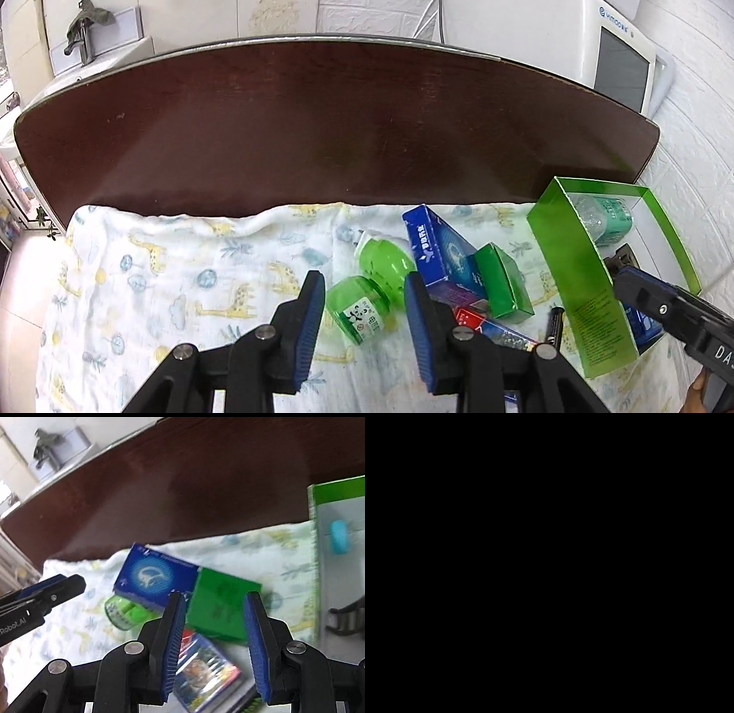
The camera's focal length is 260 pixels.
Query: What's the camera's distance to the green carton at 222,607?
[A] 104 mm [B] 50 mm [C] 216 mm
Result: C
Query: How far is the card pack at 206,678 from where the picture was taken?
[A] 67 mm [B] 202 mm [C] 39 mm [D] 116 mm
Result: B
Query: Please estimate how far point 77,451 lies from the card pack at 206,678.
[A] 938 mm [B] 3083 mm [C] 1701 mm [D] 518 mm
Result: A
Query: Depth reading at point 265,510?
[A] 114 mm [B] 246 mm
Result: B
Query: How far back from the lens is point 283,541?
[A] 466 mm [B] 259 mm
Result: B
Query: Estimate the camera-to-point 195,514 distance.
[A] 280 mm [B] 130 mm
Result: A
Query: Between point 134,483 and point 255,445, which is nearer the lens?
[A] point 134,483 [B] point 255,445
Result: B
